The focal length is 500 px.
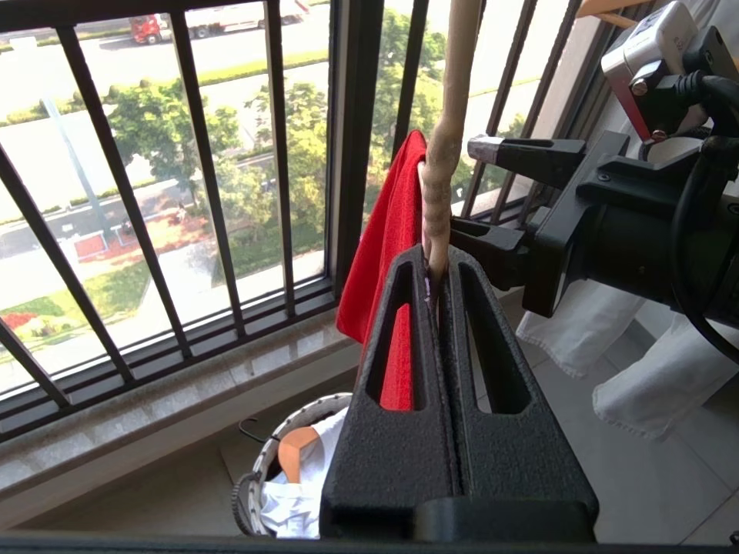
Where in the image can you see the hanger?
[443, 155]

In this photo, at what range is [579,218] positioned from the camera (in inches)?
8.52

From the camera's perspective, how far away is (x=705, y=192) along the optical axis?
19.5 cm

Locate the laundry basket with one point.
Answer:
(252, 492)

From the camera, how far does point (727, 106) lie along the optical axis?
169mm

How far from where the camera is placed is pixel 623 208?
0.714 feet

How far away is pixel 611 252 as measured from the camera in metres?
0.225

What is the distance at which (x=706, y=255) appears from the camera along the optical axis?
0.204 m

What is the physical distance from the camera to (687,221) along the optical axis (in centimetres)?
19.9
